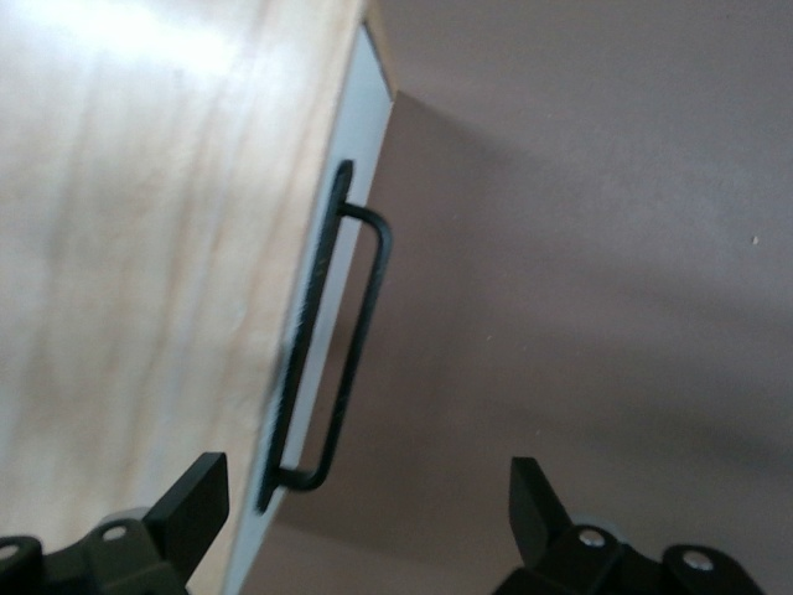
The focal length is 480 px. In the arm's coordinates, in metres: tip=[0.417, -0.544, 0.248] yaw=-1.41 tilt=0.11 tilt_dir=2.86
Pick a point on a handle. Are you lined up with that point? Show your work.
Handle: pixel (299, 480)
Going straight down, the gripper lands at: (402, 319)
Gap right in the image ≈ -0.048 m
Gap up in the image ≈ -0.046 m
Image right, in the arm's axes = (cos(yaw), sin(yaw)) = (cos(-1.41), sin(-1.41)) = (0.160, -0.987)
Image up, in the arm's axes = (-sin(yaw), cos(yaw)) = (0.987, 0.160)
Move = gap right × image right + gap up × image up = -0.048 × (0.160, -0.987) + (-0.046) × (0.987, 0.160) = (-0.053, 0.040) m
Goal = tip + move = (0.417, -0.544) + (-0.053, 0.040) = (0.364, -0.504) m
Distance to move = √((-0.053)² + 0.040²) = 0.066 m
Lined up (within 0.02 m)? 0.066 ≥ 0.02, so no
